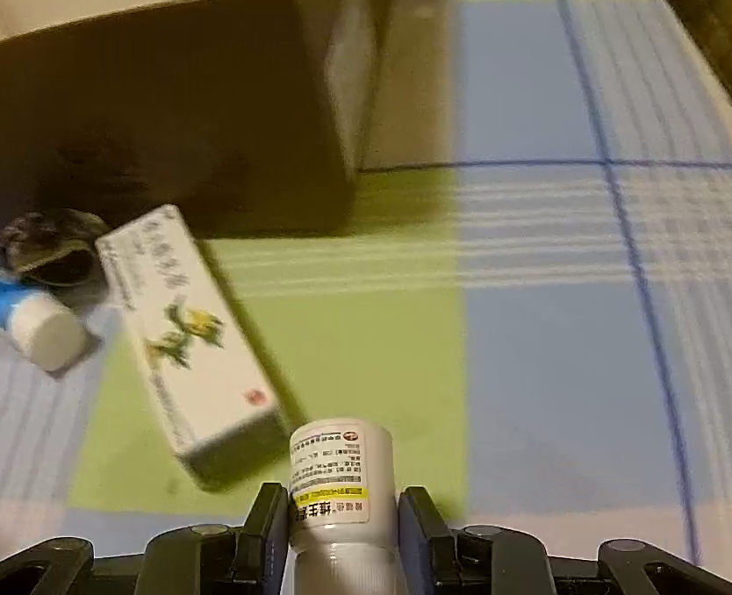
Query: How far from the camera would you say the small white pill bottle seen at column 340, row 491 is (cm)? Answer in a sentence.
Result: The small white pill bottle seen at column 340, row 491 is at a depth of 13.3 cm.
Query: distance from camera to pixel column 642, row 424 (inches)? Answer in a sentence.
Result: Along the camera's viewing axis, pixel column 642, row 424 is 8.4 in out.
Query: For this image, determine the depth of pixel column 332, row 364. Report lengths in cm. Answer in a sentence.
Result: Pixel column 332, row 364 lies at roughly 24.9 cm from the camera.
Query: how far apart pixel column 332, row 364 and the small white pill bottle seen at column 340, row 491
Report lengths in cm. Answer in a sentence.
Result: The actual distance between pixel column 332, row 364 and the small white pill bottle seen at column 340, row 491 is close to 11.7 cm.
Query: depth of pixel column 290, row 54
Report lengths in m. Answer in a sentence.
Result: In camera coordinates, pixel column 290, row 54 has a depth of 0.222 m.
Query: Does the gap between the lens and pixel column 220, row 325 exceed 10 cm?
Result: Yes
